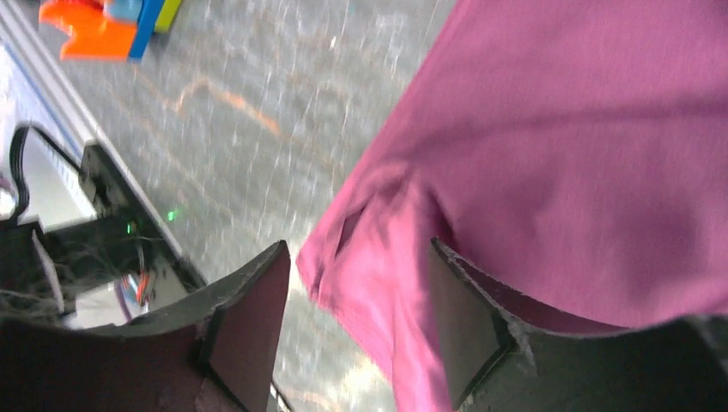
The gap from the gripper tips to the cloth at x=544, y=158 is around 8.4 cm.
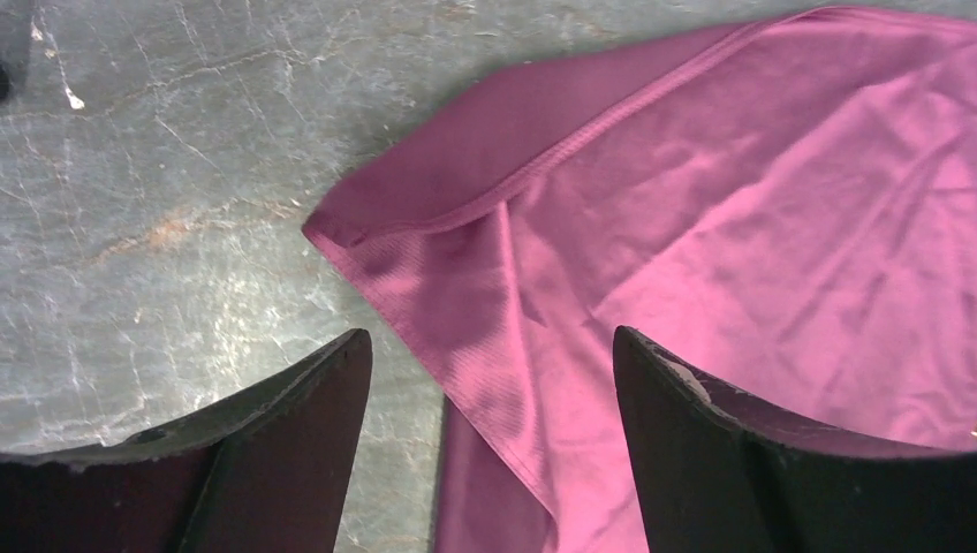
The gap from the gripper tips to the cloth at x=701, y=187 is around 17.6 cm.
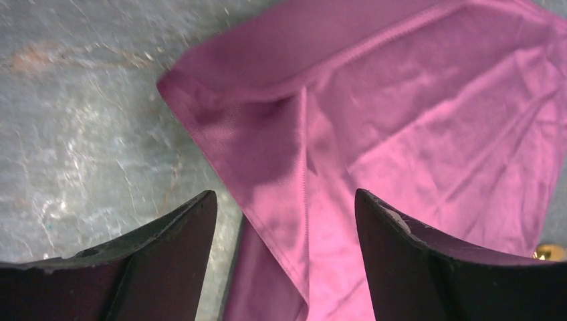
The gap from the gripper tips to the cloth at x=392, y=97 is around 13.4 cm.
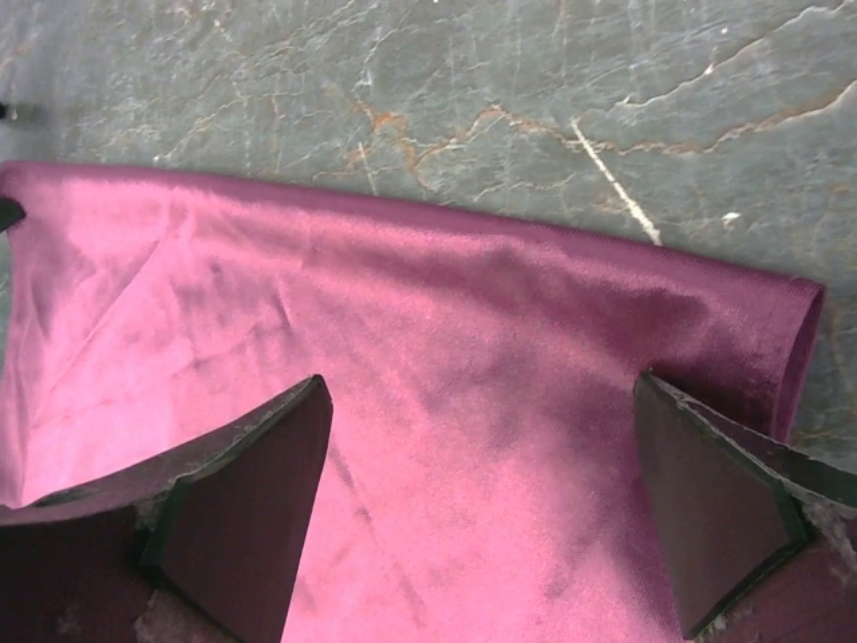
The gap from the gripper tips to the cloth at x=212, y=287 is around 17.9 cm.
